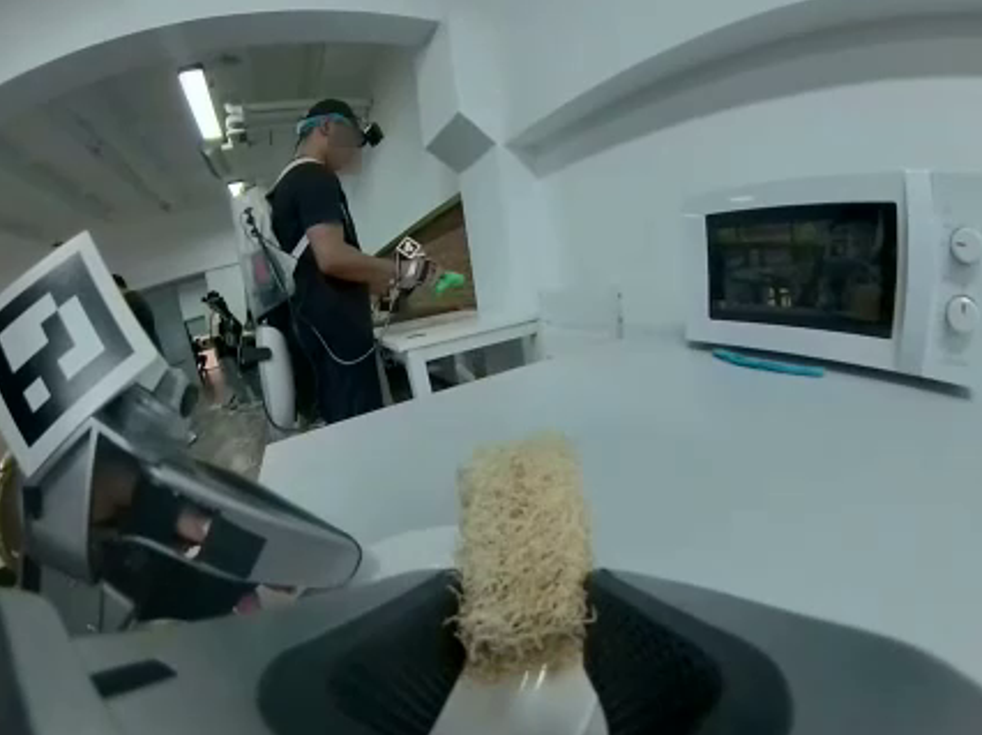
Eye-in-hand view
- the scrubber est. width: 4.1 centimeters
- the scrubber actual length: 7.4 centimeters
